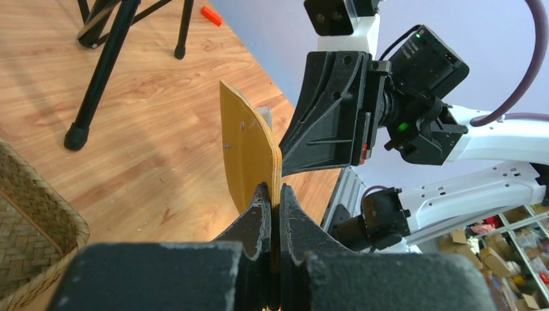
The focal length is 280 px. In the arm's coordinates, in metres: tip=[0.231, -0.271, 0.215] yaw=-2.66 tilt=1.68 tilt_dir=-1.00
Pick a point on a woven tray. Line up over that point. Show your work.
Woven tray: pixel (44, 230)
Spot straight below the gripper: (127, 299)
Error right in the picture ≈ -0.087 m
Error up in the picture ≈ 0.030 m
Picture right, in the arm's axes = (cos(yaw), sin(yaw)) = (cos(-2.66), sin(-2.66)) = (-0.886, -0.463)
Picture up, in the arm's axes = (-sin(yaw), cos(yaw)) = (0.463, -0.886)
Move = error right × picture right + error up × picture up = -0.087 × (-0.886, -0.463) + 0.030 × (0.463, -0.886) = (0.091, 0.014) m
Goal = tip + move = (0.231, -0.271) + (0.091, 0.014) = (0.322, -0.257) m
Distance to move = √(0.091² + 0.014²) = 0.092 m
Lined up to begin with (within 0.02 m)? 0.092 ≥ 0.02, so no
